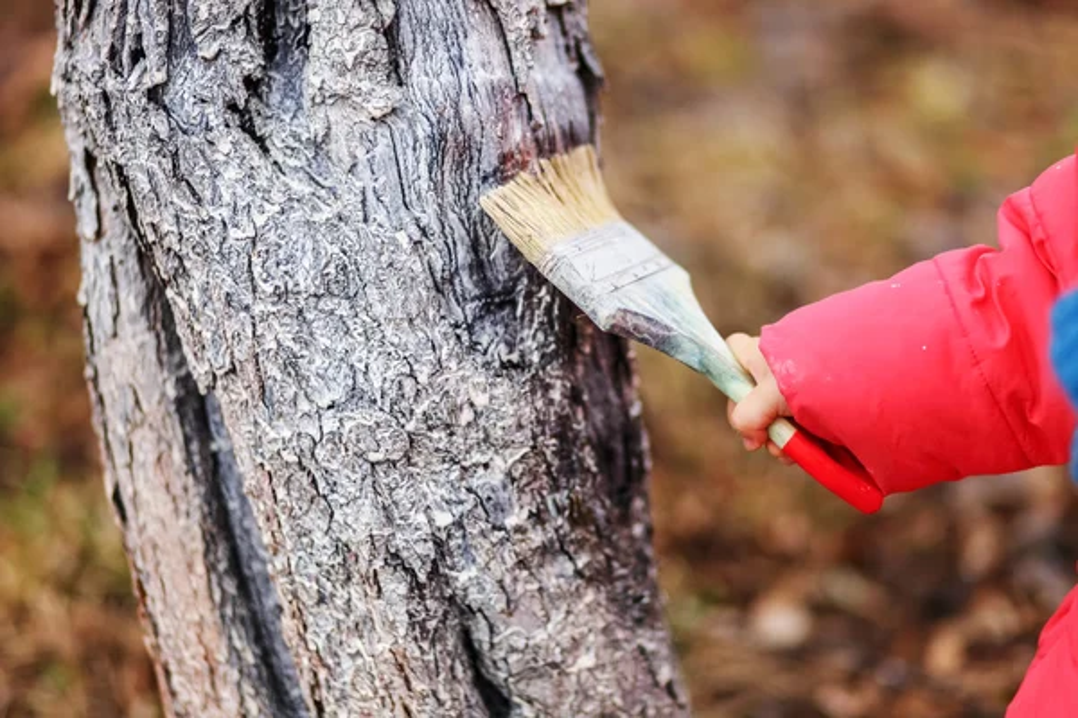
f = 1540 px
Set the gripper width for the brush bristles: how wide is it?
2.1 inches
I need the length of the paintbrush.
9.1 inches
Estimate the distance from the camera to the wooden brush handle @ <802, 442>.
28.6 inches
